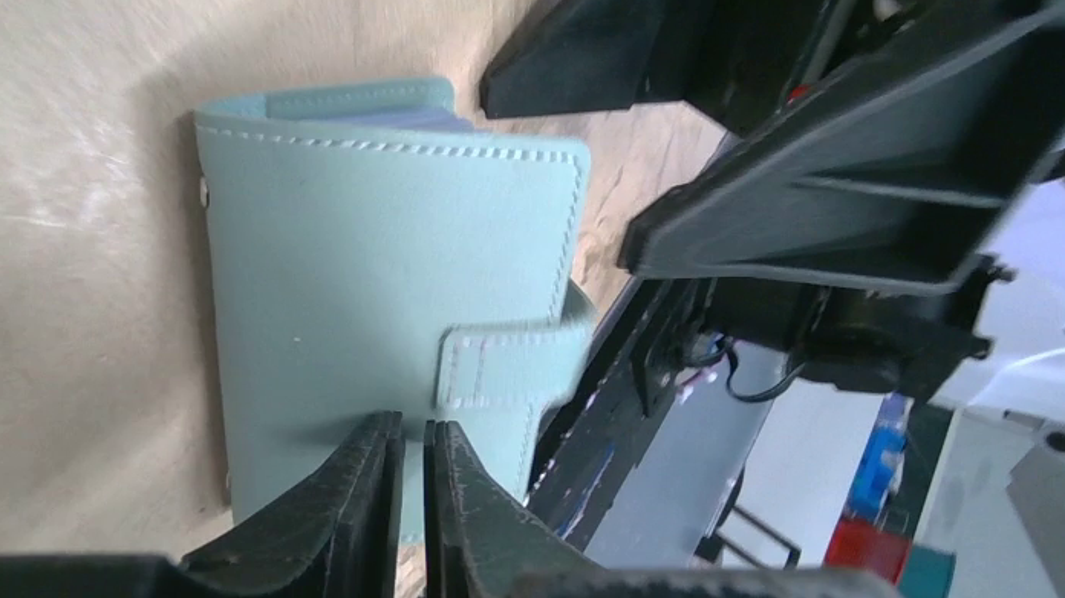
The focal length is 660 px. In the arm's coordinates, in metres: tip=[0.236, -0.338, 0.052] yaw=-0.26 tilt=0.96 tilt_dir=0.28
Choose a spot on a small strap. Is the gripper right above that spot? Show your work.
Small strap: at (507, 363)
Where the gripper would land: (407, 426)
Error right in the image: about 0.018 m
Error up in the image: about 0.013 m
Image right, in the arm's axes = (cos(yaw), sin(yaw)) = (cos(-0.26), sin(-0.26)) = (0.966, -0.257)
Image up, in the arm's axes = (-sin(yaw), cos(yaw)) = (0.257, 0.966)
Move = error right * image right + error up * image up = 0.018 * (0.966, -0.257) + 0.013 * (0.257, 0.966) = (0.021, 0.008) m
New position = tip + move = (0.236, -0.338) + (0.021, 0.008) = (0.257, -0.330) m
Distance to move = sqrt(0.021^2 + 0.008^2) = 0.022 m
Lined up (within 0.02 m)? 0.022 >= 0.02, so no
